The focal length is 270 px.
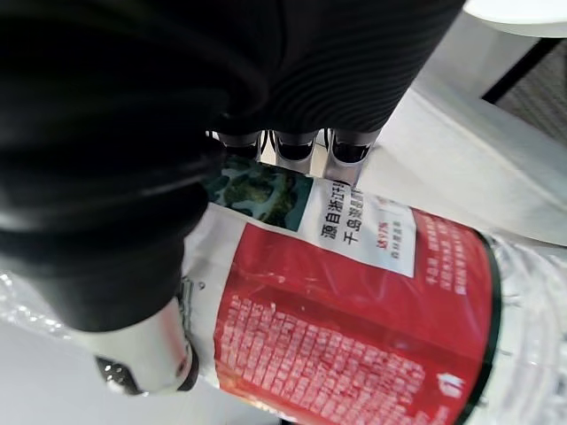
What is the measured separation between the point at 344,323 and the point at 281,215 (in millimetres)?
41

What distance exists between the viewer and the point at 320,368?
0.08 meters

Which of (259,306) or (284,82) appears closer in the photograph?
(284,82)

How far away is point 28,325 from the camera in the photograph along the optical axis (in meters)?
0.09

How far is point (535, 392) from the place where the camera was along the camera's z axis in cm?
7.7

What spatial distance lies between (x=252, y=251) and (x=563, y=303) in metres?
0.11

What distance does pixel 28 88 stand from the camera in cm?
3.7

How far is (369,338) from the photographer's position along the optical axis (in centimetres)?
8.1

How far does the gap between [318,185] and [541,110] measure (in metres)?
0.91

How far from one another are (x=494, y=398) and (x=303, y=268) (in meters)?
0.07

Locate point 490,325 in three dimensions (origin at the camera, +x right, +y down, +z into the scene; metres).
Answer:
(0.068, 0.033, 0.085)

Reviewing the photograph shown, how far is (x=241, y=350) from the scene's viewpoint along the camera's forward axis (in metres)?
0.09

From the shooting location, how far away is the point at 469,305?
8.7 centimetres

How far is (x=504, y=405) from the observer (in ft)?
0.26

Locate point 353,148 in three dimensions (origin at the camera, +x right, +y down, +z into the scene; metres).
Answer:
(0.032, -0.031, 0.110)

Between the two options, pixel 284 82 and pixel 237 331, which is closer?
pixel 284 82

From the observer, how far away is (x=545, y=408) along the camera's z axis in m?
0.08

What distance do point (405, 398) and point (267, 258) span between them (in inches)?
2.38

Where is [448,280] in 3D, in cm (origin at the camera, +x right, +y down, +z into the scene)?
(5.8, 1.9, 9.0)

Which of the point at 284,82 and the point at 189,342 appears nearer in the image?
the point at 284,82

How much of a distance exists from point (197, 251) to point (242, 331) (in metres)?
0.03
